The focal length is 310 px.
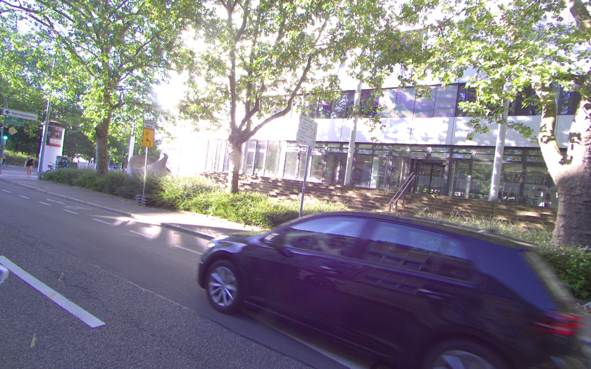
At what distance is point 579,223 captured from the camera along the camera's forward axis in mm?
6499

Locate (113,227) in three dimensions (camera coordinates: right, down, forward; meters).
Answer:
(-4.92, 1.12, 8.41)

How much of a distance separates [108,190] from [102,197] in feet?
2.29

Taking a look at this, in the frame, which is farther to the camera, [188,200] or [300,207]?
[188,200]

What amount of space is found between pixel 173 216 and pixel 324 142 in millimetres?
14941

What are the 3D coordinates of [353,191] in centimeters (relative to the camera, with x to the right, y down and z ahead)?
(330, 38, 1758)

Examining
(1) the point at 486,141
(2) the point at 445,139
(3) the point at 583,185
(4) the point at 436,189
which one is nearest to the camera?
(3) the point at 583,185

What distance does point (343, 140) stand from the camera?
75.3ft

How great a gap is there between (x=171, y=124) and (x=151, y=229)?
13.5 meters

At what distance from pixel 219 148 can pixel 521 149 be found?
2561 centimetres

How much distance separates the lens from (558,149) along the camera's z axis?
7.29 metres

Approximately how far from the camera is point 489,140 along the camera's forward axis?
18021 millimetres

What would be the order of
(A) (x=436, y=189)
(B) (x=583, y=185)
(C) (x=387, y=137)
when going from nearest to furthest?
(B) (x=583, y=185) → (C) (x=387, y=137) → (A) (x=436, y=189)

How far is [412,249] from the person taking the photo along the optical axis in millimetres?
3829

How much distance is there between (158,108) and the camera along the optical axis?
691 inches

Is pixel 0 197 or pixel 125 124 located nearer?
pixel 0 197

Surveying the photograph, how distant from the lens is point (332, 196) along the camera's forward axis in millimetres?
17155

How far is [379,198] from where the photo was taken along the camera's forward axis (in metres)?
16.1

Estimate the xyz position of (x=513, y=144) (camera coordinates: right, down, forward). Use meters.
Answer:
(12.31, -2.18, 17.36)

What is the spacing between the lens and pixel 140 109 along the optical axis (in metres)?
21.4

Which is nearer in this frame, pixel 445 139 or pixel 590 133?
pixel 590 133

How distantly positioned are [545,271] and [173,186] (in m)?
12.6

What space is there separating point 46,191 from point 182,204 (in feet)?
25.5
